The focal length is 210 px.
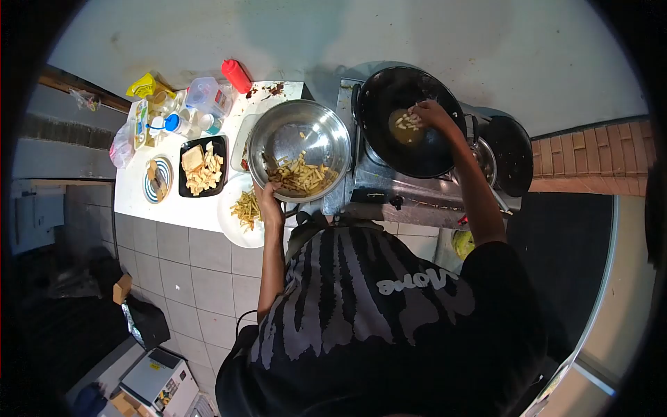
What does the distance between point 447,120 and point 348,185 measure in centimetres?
39.2

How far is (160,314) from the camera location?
1.43 metres

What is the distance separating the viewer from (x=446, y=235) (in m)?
1.42

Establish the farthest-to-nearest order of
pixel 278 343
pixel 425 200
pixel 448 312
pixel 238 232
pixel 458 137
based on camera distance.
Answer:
pixel 238 232, pixel 425 200, pixel 458 137, pixel 278 343, pixel 448 312

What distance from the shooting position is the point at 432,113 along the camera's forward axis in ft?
1.28

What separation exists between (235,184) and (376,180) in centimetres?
47.7

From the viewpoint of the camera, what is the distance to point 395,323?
19.7 centimetres

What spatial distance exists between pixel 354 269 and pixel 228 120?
72.9cm

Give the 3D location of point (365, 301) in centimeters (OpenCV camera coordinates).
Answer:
(3.4, 10.3, 24.1)

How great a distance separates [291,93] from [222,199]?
1.508ft

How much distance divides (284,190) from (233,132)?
0.41m

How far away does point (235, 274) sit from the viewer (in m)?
1.47

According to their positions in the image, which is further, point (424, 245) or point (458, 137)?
point (424, 245)

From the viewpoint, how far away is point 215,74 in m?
0.59

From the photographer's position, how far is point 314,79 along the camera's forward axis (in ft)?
2.17

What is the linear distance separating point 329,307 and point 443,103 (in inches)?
23.60

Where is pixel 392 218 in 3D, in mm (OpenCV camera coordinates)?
(191, 10, 717)

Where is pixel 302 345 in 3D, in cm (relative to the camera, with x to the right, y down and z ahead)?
(-3.7, 14.0, 19.8)

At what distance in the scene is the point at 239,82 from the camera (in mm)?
609

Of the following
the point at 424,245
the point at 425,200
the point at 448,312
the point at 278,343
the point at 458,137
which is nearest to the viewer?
the point at 448,312

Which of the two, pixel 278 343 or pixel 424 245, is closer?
pixel 278 343

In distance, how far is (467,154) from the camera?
0.35m
